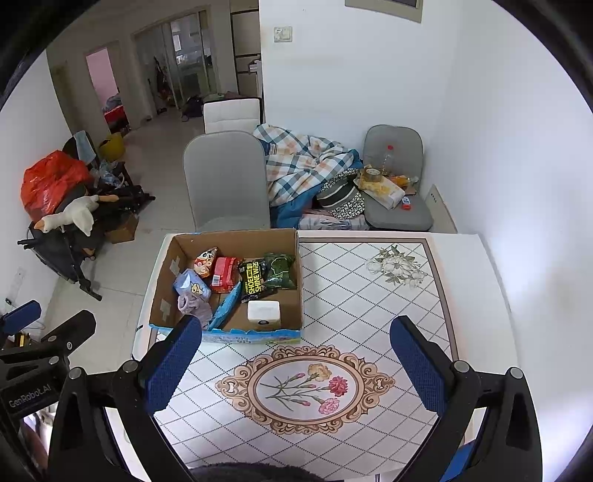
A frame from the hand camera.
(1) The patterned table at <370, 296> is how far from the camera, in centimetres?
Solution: 57.0 centimetres
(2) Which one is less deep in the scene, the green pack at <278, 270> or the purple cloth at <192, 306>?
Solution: The purple cloth
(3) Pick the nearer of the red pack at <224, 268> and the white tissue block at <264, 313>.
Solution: The white tissue block
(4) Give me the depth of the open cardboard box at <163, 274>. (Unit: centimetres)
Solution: 49.9 centimetres
